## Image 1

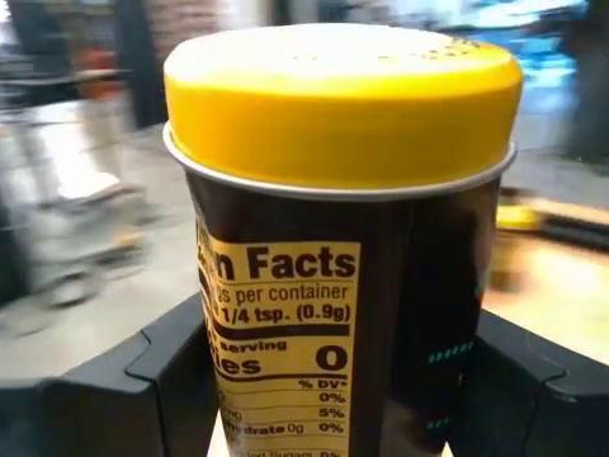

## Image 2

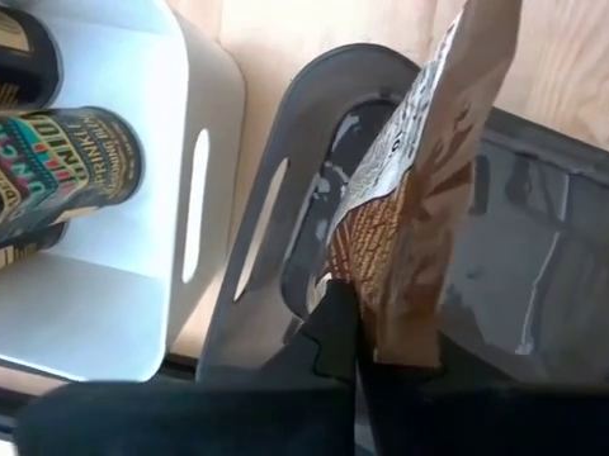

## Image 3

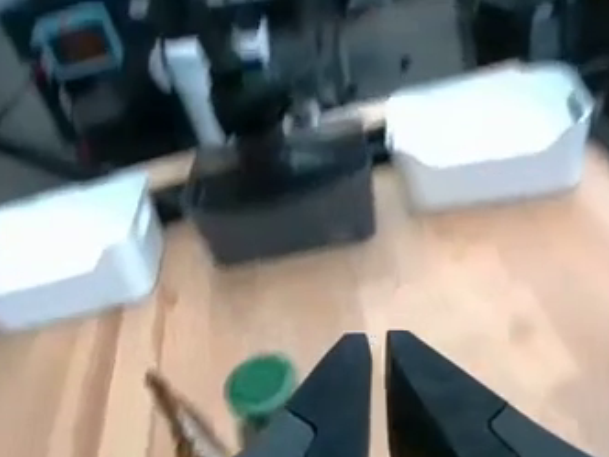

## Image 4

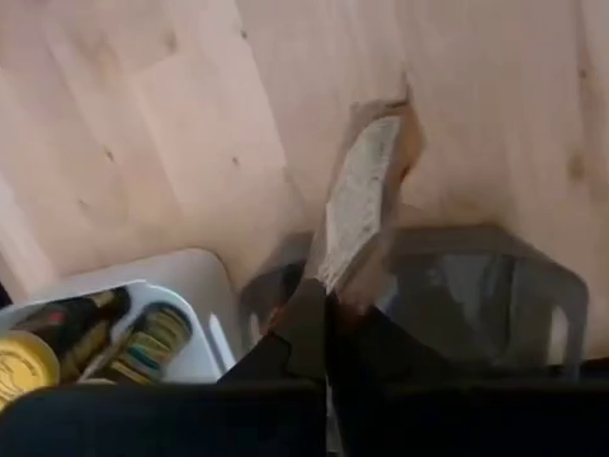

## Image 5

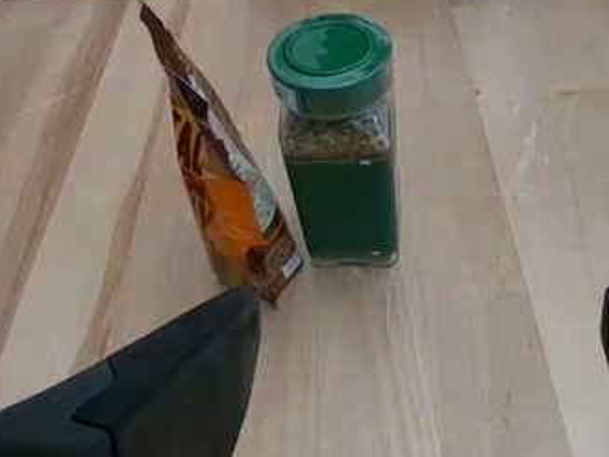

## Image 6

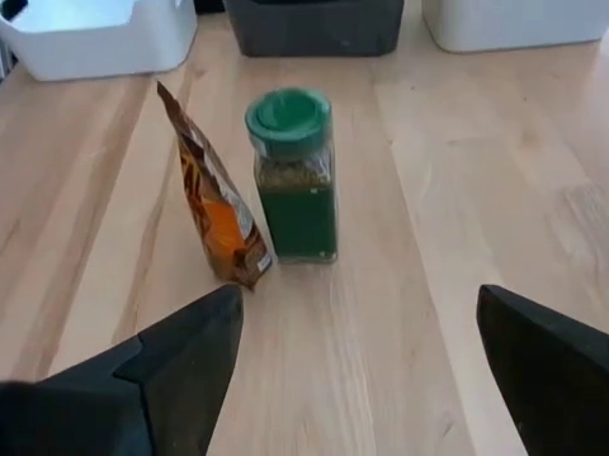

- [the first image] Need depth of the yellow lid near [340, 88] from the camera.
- 0.049 metres
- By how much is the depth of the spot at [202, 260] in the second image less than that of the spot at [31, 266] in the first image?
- 1.837 metres
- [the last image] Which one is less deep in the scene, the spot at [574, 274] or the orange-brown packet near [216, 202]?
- The orange-brown packet near [216, 202]
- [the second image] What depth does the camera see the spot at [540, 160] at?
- 0.180 metres
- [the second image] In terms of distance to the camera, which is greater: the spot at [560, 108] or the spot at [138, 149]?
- The spot at [138, 149]
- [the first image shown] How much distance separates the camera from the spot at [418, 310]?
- 0.064 metres
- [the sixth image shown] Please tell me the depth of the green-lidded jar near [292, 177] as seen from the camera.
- 0.218 metres
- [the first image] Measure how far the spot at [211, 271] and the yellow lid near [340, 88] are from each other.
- 0.033 metres
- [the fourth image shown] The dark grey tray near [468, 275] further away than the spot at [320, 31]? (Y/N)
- Y
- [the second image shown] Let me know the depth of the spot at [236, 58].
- 0.191 metres
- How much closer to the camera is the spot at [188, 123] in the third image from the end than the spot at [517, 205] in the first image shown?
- 0.268 metres
